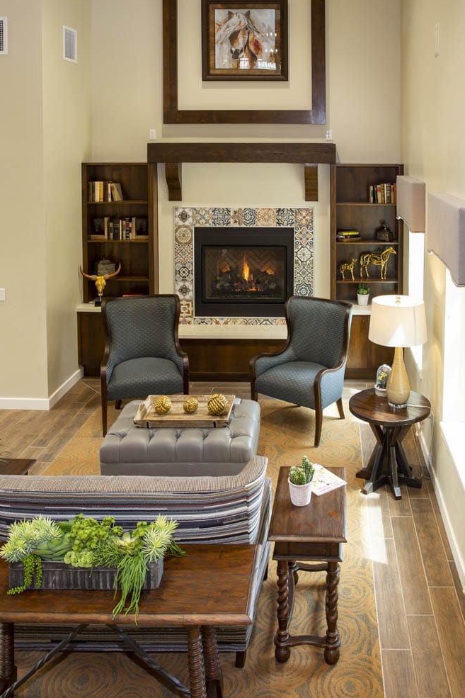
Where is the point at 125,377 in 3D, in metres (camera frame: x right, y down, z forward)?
(-0.88, 0.23, 7.12)

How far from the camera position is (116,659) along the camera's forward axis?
398cm

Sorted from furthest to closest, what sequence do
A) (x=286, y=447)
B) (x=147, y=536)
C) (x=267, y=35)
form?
(x=267, y=35) → (x=286, y=447) → (x=147, y=536)

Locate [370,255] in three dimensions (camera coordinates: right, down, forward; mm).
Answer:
(1376, -933, 8662)

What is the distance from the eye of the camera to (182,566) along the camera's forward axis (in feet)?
10.7

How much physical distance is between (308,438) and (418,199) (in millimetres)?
2051

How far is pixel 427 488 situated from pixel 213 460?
1.50m

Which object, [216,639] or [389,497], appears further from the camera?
[389,497]

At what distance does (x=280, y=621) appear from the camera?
13.0ft

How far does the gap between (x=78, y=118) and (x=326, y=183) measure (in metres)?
2.53

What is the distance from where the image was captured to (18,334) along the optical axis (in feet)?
25.3

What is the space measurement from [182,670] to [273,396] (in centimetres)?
351

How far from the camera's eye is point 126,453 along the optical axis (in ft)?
18.2

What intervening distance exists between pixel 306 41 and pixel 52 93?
2.61 meters

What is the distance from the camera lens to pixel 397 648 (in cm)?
406

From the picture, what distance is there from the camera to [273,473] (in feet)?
20.5

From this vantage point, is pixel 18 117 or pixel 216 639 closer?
pixel 216 639

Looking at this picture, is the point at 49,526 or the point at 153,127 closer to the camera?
the point at 49,526

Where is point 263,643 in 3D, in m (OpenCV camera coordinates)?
(0.14, 1.37, 4.11)

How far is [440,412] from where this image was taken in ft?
18.4

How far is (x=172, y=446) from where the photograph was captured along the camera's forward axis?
5.57 meters

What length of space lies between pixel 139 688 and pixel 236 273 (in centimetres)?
557

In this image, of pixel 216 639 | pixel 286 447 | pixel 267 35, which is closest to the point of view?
pixel 216 639
